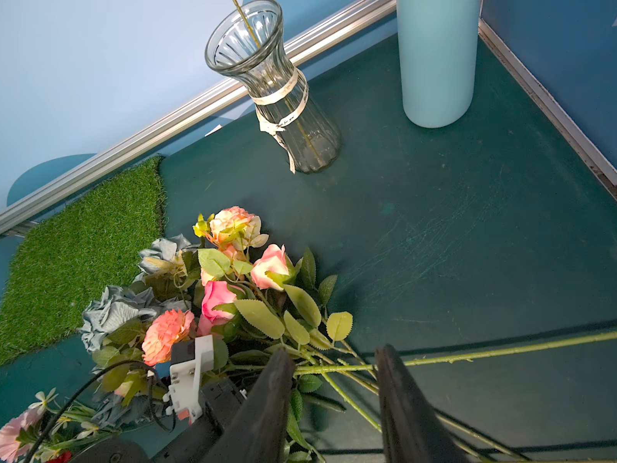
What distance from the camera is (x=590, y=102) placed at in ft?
0.932

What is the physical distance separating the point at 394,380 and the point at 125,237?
678 millimetres

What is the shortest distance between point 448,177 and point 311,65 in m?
0.349

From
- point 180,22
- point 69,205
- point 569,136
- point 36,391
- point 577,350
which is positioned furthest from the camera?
point 69,205

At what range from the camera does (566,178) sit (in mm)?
294

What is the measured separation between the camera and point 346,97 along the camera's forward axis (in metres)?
0.480

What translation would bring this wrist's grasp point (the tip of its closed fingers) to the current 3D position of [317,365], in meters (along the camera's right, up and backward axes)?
(0.001, -0.116, -0.250)

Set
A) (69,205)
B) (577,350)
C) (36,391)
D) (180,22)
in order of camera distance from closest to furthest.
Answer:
(577,350)
(180,22)
(36,391)
(69,205)

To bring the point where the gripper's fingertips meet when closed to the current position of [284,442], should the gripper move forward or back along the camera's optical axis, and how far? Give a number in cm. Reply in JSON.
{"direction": "back", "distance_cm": 2.9}

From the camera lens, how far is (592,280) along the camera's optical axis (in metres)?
0.256

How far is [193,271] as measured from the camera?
44.4 cm

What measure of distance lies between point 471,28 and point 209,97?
451mm

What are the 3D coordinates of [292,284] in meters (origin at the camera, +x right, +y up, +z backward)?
(-0.021, -0.072, -0.388)

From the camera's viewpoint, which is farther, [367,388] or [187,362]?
[367,388]

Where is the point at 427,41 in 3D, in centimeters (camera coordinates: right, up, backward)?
(13.3, 19.7, -27.0)

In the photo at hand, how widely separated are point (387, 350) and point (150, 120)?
25.81 inches

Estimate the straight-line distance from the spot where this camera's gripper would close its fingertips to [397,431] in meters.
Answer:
0.034

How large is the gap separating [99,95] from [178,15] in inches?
8.79

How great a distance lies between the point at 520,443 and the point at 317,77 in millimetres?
601

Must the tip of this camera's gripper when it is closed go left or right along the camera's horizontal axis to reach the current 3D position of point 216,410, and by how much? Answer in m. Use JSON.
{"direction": "left", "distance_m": 0.095}

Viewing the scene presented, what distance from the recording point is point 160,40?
17.66 inches

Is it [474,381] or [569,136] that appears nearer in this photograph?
[474,381]

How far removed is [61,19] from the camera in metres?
0.409

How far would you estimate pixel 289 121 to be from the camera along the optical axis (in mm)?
345

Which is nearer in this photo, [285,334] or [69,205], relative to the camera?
[285,334]

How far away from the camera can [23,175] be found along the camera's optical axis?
644 mm

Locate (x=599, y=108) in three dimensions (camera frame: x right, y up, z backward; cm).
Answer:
(35.0, 13.6, -27.7)
